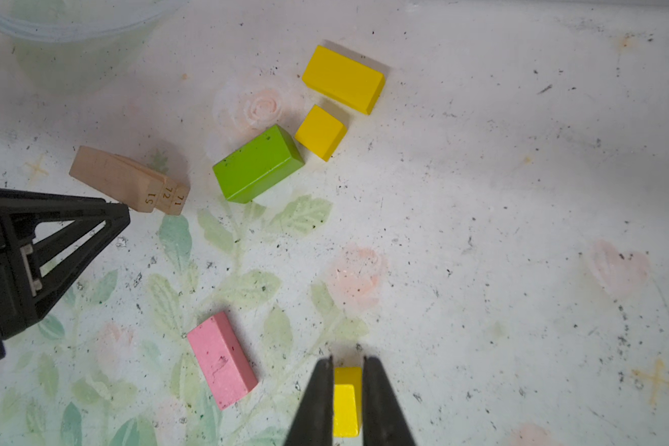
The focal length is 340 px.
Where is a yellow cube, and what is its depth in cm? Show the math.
Position in the image: (320, 134)
Edge pixels: (303, 120), (338, 145)
Size in the image = √((338 - 303)² + (145 - 120)²) = 43 px
True size ≈ 3.3 cm
Depth = focal length × true size / size in the image = 340 × 3.3 / 43 = 26.1 cm
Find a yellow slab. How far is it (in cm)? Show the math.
Position in the image: (337, 77)
Edge pixels: (309, 63), (378, 96)
Size in the image = √((378 - 309)² + (96 - 63)²) = 76 px
True size ≈ 6.2 cm
Depth = focal length × true size / size in the image = 340 × 6.2 / 76 = 27.7 cm
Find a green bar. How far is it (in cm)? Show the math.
Position in the image: (266, 159)
Edge pixels: (221, 190), (293, 142)
Size in the image = √((293 - 221)² + (190 - 142)²) = 87 px
True size ≈ 6.5 cm
Depth = focal length × true size / size in the image = 340 × 6.5 / 87 = 25.4 cm
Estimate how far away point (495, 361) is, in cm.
23.4
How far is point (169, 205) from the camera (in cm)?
28.3
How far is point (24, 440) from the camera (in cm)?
30.5
